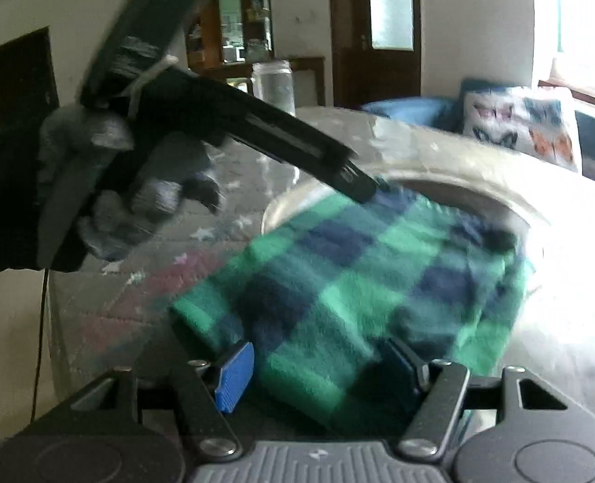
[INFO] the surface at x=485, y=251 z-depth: 21.2 cm
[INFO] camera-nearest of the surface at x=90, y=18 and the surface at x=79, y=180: The surface at x=79, y=180
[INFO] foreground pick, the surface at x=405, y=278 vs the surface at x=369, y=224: The surface at x=405, y=278
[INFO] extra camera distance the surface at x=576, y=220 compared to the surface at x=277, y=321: 13.2 cm
